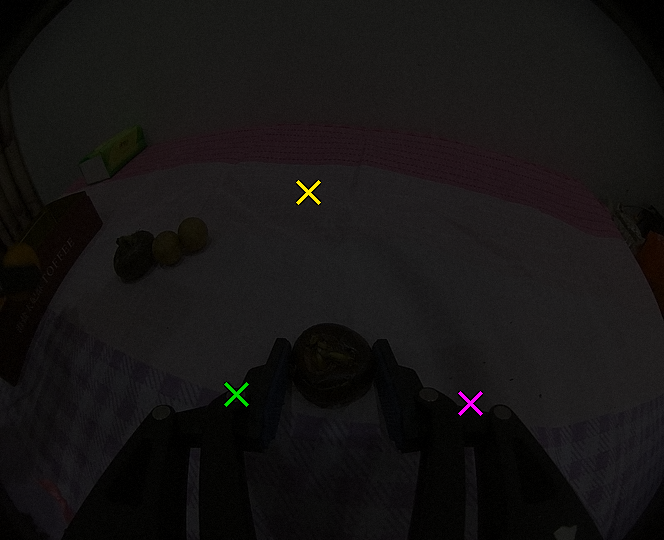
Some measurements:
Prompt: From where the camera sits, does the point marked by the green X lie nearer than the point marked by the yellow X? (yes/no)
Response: yes

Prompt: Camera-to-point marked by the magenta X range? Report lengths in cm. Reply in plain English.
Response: The point marked by the magenta X sits about 10.5 cm away.

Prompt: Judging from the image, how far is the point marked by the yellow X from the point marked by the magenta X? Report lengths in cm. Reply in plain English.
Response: They're about 20.5 cm apart.

